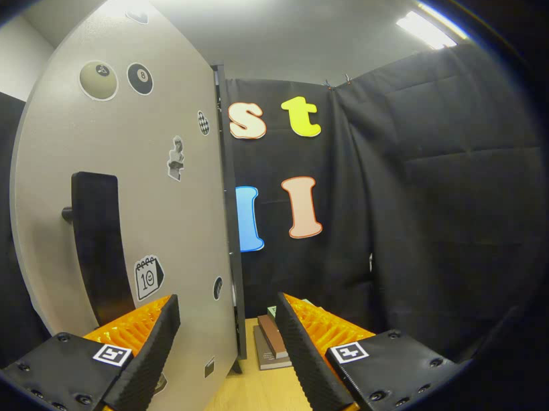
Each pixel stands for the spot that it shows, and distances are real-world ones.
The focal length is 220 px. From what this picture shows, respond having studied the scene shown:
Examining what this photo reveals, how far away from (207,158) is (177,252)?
0.180 m

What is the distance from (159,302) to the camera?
11.6 centimetres

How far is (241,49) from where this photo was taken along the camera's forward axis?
3.096ft

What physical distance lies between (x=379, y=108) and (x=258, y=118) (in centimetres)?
58.4

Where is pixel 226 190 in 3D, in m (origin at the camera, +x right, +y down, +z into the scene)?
(-0.086, -0.032, 0.383)

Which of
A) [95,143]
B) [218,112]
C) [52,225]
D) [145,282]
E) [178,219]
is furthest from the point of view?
[218,112]

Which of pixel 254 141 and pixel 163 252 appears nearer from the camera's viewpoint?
pixel 163 252

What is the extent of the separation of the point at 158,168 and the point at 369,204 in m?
0.906

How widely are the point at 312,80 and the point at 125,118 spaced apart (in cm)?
123.3

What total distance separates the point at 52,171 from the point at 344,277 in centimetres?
105.9

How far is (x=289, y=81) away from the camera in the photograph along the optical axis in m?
1.002

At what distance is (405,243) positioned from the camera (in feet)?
2.482

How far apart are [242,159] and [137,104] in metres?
0.716

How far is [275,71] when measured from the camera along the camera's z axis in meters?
0.983

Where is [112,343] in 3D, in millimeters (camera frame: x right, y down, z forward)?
(-71, 76, 59)

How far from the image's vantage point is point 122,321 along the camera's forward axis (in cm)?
8.0

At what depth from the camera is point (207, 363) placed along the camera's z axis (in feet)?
0.772

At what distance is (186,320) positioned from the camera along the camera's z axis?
8.09 inches

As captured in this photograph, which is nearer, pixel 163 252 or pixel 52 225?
pixel 52 225

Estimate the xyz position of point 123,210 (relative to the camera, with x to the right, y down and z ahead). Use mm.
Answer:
(-118, 4, 139)

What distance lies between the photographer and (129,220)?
0.144 m

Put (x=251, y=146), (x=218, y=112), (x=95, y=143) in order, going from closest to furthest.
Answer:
(x=95, y=143) → (x=218, y=112) → (x=251, y=146)

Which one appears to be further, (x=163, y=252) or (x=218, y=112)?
(x=218, y=112)
